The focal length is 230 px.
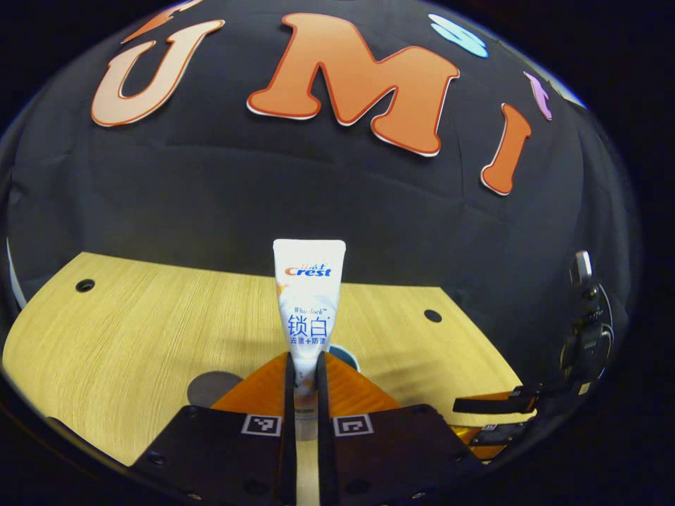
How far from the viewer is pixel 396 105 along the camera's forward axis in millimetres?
342

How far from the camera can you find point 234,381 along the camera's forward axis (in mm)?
271

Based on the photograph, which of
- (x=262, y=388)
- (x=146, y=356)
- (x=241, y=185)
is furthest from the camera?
(x=241, y=185)

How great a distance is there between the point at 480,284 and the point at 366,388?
86.8cm

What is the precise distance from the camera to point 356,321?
49.9 centimetres

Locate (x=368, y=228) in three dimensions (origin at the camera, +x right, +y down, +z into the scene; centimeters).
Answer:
(7.2, -6.4, 51.7)

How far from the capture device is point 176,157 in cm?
31.7

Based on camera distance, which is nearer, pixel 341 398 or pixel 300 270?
pixel 341 398

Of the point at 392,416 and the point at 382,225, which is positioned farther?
the point at 382,225

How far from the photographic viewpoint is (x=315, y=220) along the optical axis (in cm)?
47.4

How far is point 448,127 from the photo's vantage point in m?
0.39

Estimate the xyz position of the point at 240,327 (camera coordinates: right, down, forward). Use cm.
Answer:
(-18.6, 16.8, 38.7)

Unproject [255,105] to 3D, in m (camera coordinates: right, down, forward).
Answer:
(-0.131, -0.300, 0.299)

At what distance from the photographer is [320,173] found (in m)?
0.41

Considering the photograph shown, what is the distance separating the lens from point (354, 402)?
0.259 ft

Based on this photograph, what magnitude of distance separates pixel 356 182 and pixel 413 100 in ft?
0.81

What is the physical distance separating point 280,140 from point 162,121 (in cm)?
25.0

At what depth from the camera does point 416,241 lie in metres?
0.57

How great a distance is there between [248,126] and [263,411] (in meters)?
0.44

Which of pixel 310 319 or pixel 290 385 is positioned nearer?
pixel 290 385

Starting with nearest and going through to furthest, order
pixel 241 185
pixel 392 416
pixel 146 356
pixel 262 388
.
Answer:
pixel 392 416
pixel 262 388
pixel 146 356
pixel 241 185

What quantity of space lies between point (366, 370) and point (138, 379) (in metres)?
0.41

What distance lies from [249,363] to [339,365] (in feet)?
0.93
